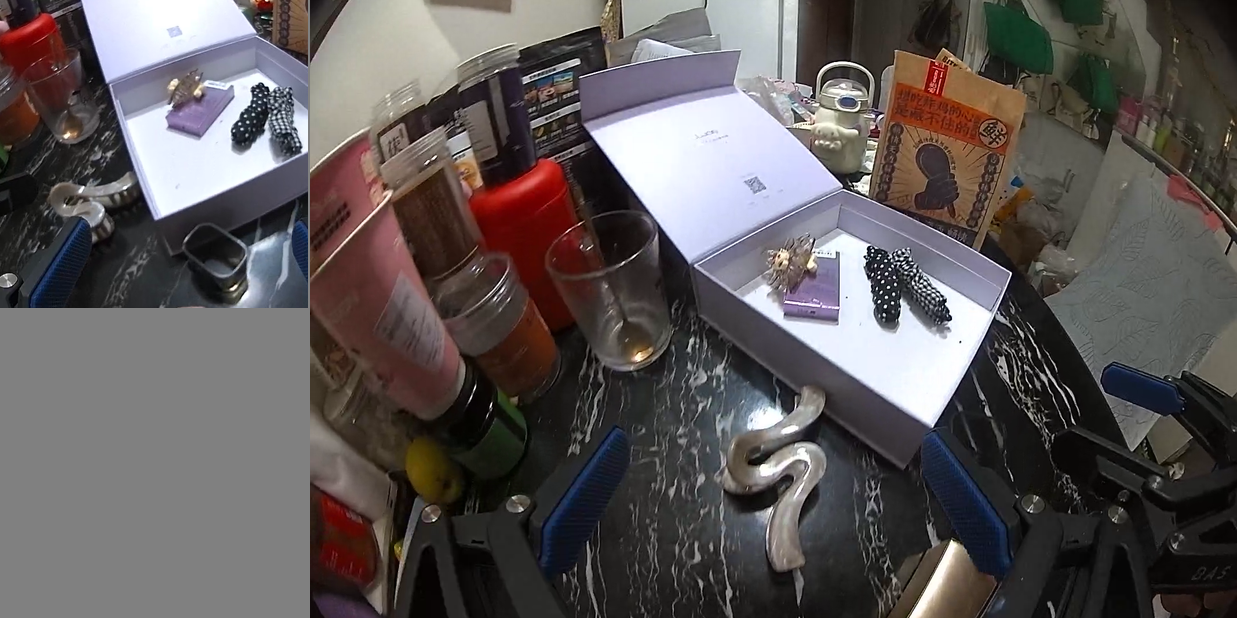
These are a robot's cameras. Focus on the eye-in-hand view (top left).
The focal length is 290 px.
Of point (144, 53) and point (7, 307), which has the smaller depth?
point (7, 307)

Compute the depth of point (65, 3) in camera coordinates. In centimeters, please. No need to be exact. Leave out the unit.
45

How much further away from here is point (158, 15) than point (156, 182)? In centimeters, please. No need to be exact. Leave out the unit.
9

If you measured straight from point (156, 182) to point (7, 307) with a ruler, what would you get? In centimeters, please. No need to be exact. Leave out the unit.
24

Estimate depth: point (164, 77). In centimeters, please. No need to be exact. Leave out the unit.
38

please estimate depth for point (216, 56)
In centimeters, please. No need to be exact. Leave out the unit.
38

